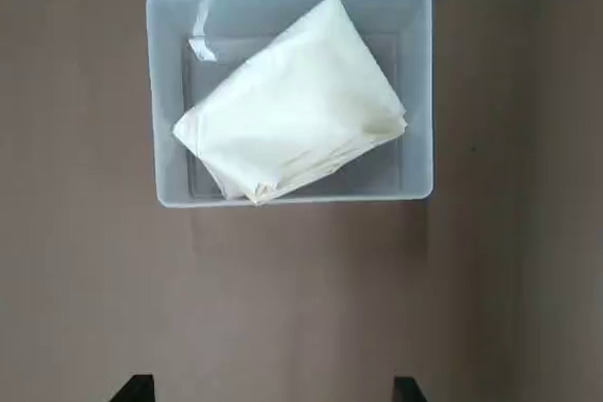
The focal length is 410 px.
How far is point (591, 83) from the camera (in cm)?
55.9
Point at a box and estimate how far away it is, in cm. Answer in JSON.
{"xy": [202, 36], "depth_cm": 55.1}
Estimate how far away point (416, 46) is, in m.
0.50
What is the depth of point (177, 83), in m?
0.54
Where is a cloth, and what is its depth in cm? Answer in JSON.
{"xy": [310, 102], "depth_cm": 48.0}
